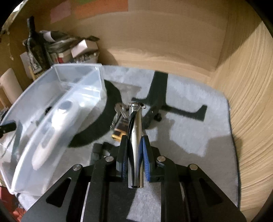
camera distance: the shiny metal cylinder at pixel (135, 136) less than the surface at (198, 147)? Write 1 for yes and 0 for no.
1

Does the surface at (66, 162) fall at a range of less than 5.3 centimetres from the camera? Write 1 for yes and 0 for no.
0

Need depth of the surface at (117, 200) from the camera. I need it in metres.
Around 0.102 metres

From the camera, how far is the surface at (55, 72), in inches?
Around 8.5 inches

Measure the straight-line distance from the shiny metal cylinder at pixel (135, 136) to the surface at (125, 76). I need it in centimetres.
Around 21.4 centimetres

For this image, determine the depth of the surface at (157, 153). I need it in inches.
Around 3.5 inches

